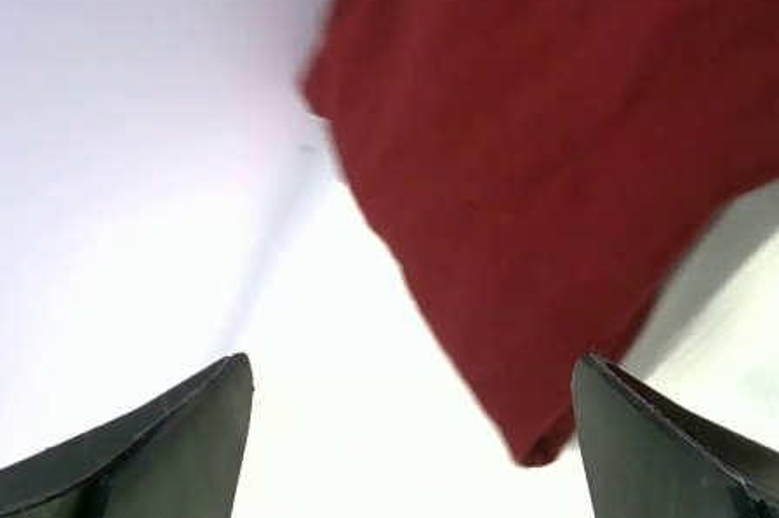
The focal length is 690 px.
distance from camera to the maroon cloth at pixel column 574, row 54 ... 0.22 m.
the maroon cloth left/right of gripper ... Right.
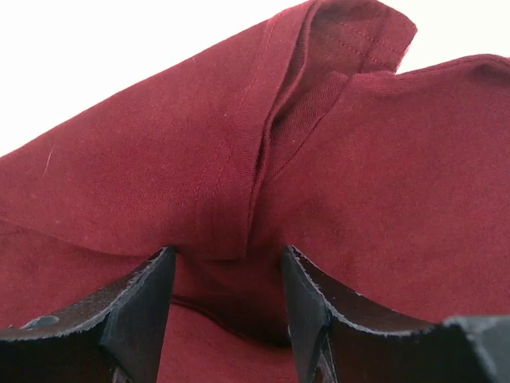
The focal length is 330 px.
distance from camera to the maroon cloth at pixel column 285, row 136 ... 0.14 m.
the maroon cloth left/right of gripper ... Right.
